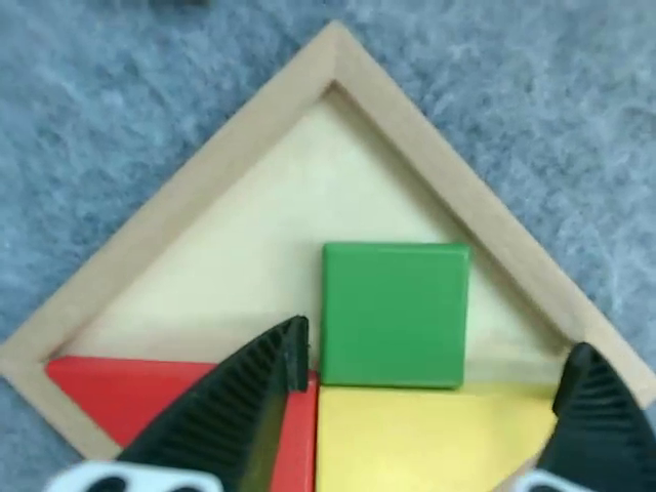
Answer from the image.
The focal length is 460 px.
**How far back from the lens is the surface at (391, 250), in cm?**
11.1 cm.

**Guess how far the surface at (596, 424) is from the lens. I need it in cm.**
8.6 cm.

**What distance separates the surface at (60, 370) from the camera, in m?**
0.115 m.

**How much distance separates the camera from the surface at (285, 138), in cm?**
11.4 cm.

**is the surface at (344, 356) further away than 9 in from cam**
No.

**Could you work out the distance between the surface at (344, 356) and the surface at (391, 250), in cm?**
2.8 cm.

